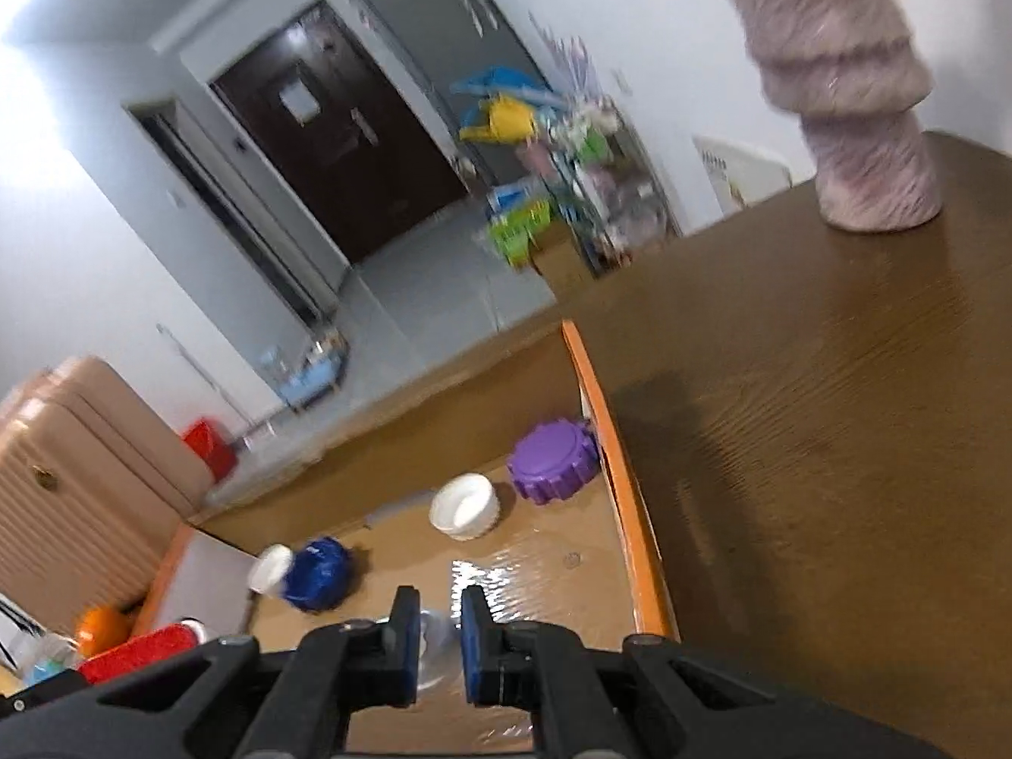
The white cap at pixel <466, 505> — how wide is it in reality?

around 0.04 m

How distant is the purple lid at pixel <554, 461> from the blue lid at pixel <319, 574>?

around 0.17 m

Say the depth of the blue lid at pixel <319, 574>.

around 0.36 m

